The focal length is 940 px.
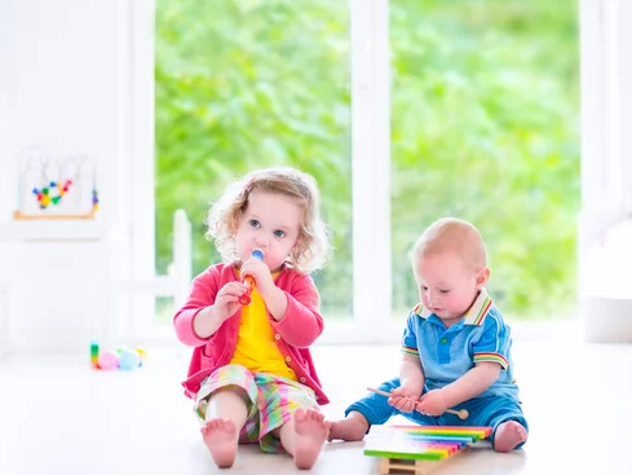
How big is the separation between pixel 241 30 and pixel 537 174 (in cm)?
137

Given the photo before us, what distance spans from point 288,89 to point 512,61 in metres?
0.95

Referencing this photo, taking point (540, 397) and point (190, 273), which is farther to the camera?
point (190, 273)

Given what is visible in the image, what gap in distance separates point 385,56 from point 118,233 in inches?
51.5

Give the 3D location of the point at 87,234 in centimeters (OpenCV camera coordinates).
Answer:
(-80, -1, 333)

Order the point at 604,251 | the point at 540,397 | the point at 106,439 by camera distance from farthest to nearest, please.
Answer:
the point at 604,251 > the point at 540,397 > the point at 106,439

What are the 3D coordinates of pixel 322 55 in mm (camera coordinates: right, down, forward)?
(27, -755, 3906)

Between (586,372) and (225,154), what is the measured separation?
1.84 m

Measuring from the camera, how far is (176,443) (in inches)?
63.5

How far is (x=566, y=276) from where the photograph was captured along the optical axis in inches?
154

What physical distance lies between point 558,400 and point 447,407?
25.6 inches

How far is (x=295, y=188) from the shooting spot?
163 cm

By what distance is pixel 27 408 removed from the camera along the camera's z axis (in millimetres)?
2088

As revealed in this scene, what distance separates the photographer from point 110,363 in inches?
115

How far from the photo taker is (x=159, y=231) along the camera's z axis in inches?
153

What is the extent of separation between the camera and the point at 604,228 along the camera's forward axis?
11.5ft

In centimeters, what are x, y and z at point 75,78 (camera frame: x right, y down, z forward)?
(-93, -62, 369)

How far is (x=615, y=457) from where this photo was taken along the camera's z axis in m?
1.45

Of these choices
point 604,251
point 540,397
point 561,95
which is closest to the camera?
point 540,397

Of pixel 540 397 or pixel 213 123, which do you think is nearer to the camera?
pixel 540 397

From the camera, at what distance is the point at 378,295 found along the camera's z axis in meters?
3.85

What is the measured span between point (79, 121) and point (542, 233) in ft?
6.33

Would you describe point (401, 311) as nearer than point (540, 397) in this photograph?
No
